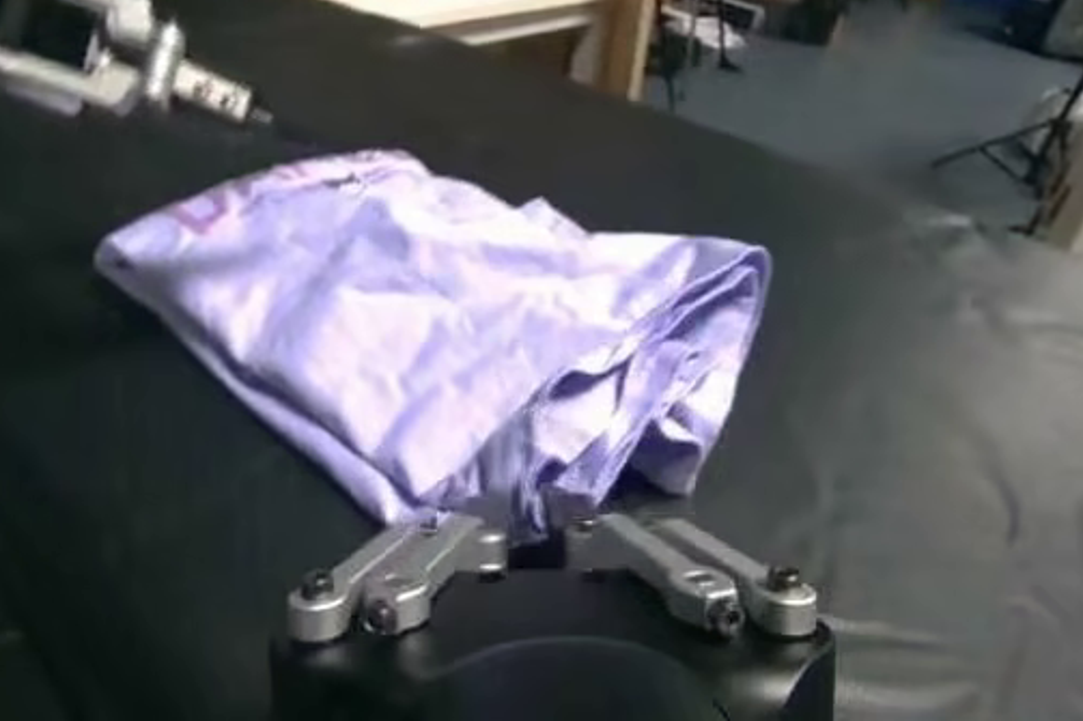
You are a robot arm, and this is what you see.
Depth of the lavender fabric from the viewer? Report lengths in inches.
11.2 inches

What is the maximum extent of the lavender fabric? Report lengths in inches.
11.3 inches

